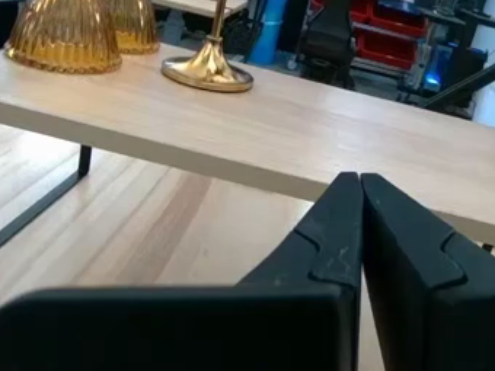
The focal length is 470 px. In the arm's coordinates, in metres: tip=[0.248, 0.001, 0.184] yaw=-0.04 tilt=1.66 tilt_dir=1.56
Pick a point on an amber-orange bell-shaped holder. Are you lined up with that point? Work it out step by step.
Amber-orange bell-shaped holder: pixel (63, 40)
Spot straight below the gripper: below the image
Offset right in the image ~ -0.167 m
Offset up in the image ~ 0.185 m
Image right, in the arm's axes = (cos(yaw), sin(yaw)) = (cos(-0.04), sin(-0.04)) = (0.999, -0.040)
Image up, in the arm's axes = (-sin(yaw), cos(yaw)) = (0.040, 0.999)
Move = offset right * image right + offset up * image up = -0.167 * (0.999, -0.040) + 0.185 * (0.040, 0.999) = (-0.159, 0.191) m
New position = tip + move = (0.248, 0.001) + (-0.159, 0.191) = (0.089, 0.192) m
Length of the move = sqrt((-0.159)**2 + 0.191**2) = 0.249 m
Lined up (within 0.02 m)? 0.249 >= 0.02, so no
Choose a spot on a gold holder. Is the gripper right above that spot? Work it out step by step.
Gold holder: pixel (128, 5)
Spot straight below the gripper: below the image
Offset right in the image ~ -0.161 m
Offset up in the image ~ 0.263 m
Image right, in the arm's axes = (cos(yaw), sin(yaw)) = (cos(-0.04), sin(-0.04)) = (0.999, -0.040)
Image up, in the arm's axes = (-sin(yaw), cos(yaw)) = (0.040, 0.999)
Move = offset right * image right + offset up * image up = -0.161 * (0.999, -0.040) + 0.263 * (0.040, 0.999) = (-0.150, 0.269) m
New position = tip + move = (0.248, 0.001) + (-0.150, 0.269) = (0.098, 0.270) m
Length of the move = sqrt((-0.150)**2 + 0.269**2) = 0.308 m
Lined up (within 0.02 m)? 0.308 >= 0.02, so no
